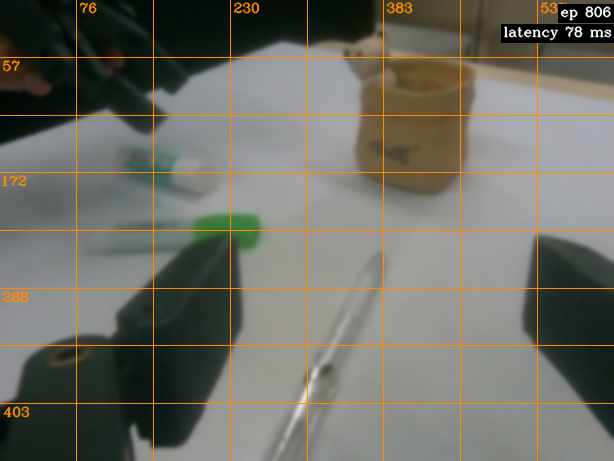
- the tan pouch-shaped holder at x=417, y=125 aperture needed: 7 cm
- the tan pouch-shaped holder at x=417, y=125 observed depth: 27 cm
